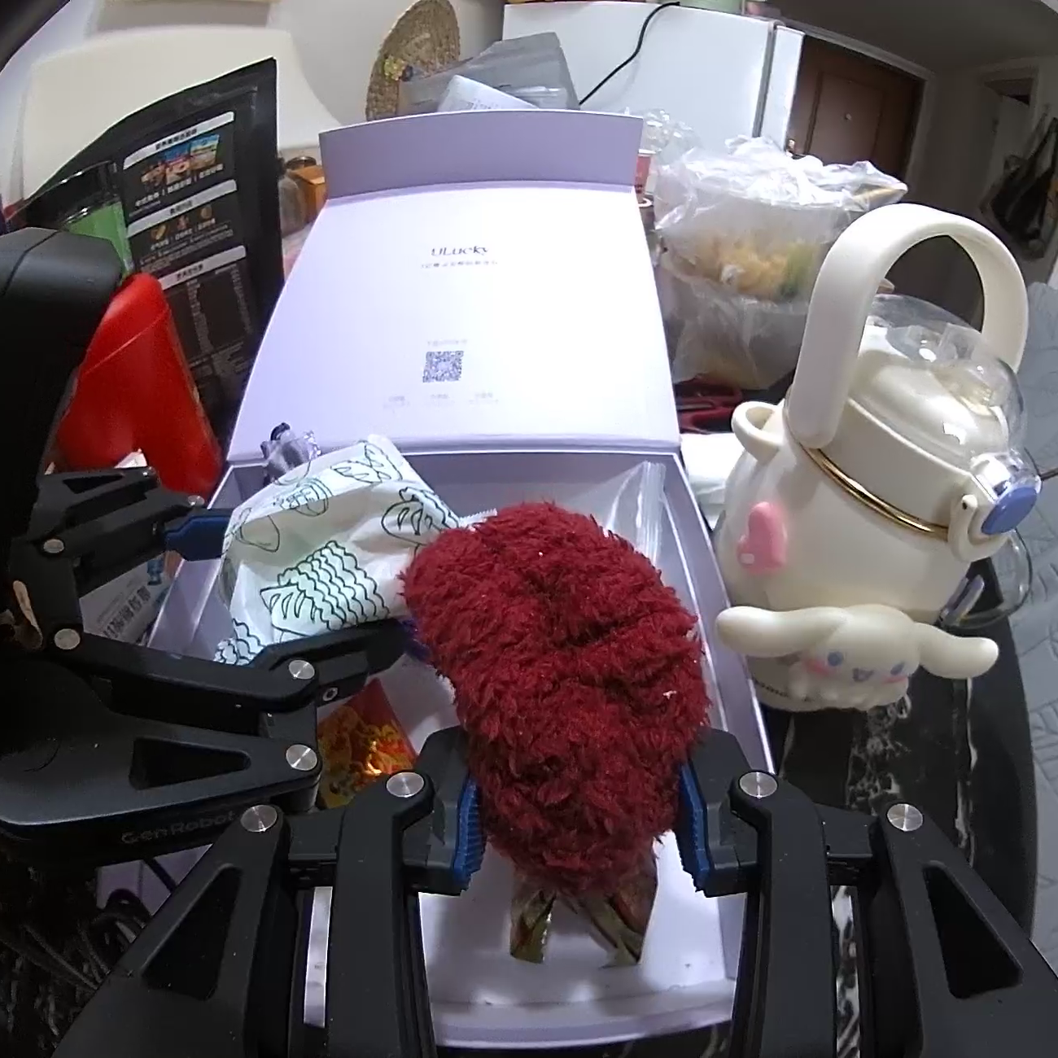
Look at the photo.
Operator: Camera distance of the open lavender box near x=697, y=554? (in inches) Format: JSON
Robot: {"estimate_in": 7.8}
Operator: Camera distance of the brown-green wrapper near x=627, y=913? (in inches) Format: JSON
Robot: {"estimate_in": 4.2}
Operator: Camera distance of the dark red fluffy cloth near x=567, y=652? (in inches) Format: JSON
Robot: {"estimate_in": 3.4}
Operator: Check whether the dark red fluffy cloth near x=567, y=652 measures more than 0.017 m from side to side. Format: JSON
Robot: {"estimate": true}
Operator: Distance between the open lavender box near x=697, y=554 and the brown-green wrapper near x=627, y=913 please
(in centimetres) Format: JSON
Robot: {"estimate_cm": 13.5}
